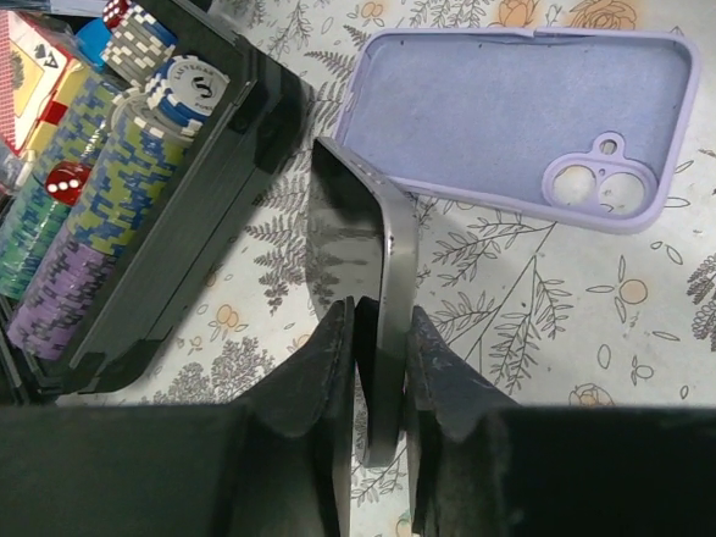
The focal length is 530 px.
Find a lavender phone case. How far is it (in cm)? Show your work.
Position in the image: (488, 110)
Edges: (496, 206), (532, 30)
Span in pixels = sqrt((532 - 496)^2 + (206 - 30)^2) = 180 px
Actual span ≈ 7.7 cm
Distance = focal length * actual span / span in pixels = 530 * 7.7 / 180 = 22.7 cm
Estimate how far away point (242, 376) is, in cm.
27.3
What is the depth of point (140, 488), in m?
0.031
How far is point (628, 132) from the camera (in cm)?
19.8
